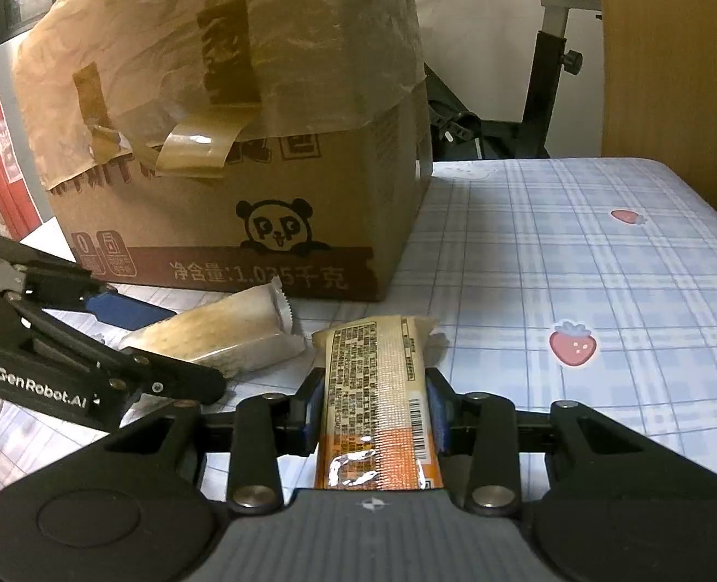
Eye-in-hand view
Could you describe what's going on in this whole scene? Two black grippers are working at a table covered in a pale blue checked cloth with strawberry prints. The nearer one holds a wrapped packet with an orange end, while another reaches in from the left by a clear-wrapped pale item. Behind them is a brown cardboard box with a panda drawing and its flaps raised.
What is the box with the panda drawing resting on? The box is resting on a table covered with a checked cloth.
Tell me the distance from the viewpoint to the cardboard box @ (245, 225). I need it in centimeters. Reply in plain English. The distance from the camera to the cardboard box @ (245, 225) is 22.4 cm.
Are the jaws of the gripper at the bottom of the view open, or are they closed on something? They are closed around a wrapped packet, gripping it from both sides.
